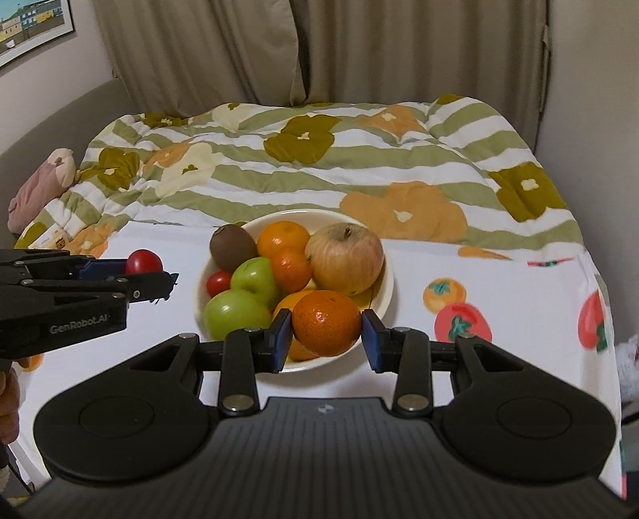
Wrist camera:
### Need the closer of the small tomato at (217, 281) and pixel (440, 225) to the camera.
small tomato at (217, 281)

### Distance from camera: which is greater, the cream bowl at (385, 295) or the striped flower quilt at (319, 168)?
striped flower quilt

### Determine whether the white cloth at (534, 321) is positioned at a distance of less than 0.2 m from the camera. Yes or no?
No.

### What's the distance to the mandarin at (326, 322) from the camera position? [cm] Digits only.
13.1

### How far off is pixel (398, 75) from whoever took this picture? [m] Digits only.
1.082

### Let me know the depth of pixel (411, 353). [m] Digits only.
0.082

